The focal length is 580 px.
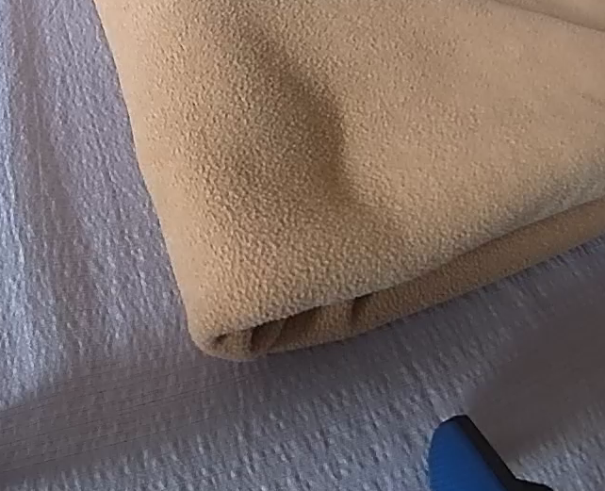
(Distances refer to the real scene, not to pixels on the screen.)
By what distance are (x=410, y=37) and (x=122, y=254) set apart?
0.086 metres

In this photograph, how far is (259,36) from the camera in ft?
0.401

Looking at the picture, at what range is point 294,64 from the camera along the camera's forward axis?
123 millimetres

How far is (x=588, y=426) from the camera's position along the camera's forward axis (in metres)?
0.126

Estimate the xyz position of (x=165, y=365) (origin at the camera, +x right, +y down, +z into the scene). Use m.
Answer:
(-0.028, 0.025, 0.117)

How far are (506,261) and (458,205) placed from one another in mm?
31

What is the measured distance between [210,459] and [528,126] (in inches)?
3.92

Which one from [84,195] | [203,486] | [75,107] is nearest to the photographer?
[203,486]

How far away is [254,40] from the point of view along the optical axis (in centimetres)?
12.2

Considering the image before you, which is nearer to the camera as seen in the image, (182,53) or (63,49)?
(182,53)

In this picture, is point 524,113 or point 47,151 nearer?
point 524,113

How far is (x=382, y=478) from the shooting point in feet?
0.361

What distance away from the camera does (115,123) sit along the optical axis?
16.3 centimetres

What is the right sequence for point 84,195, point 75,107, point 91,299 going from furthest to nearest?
1. point 75,107
2. point 84,195
3. point 91,299

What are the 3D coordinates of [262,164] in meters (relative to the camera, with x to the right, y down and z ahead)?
(-0.008, -0.016, 0.112)

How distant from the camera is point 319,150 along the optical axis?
11.8 centimetres

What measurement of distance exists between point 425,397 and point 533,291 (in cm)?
4.8

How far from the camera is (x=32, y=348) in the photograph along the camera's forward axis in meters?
0.114

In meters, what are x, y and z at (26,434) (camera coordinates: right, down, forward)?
(-0.054, 0.038, 0.102)

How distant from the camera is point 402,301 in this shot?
0.424 ft

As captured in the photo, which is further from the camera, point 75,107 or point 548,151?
point 75,107

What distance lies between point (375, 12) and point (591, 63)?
0.060m
